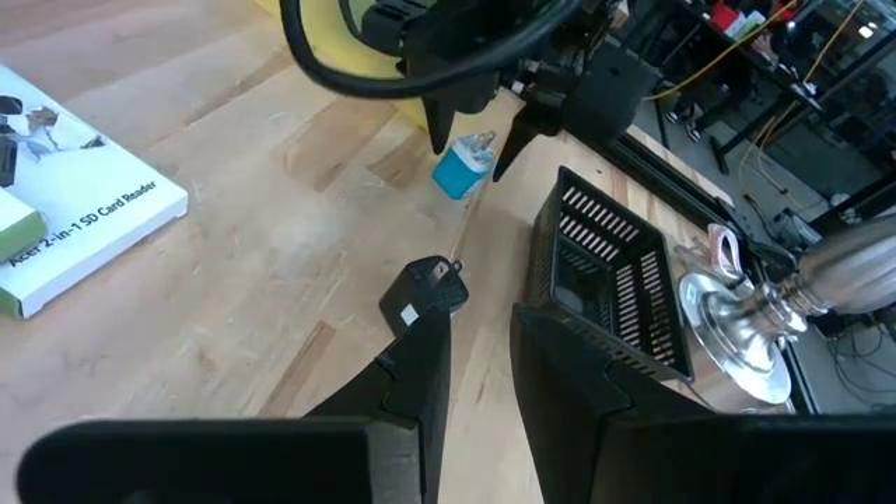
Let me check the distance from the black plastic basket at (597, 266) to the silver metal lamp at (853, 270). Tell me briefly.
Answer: Roughly 175 mm.
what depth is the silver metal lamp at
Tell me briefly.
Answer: I'd estimate 314 mm.
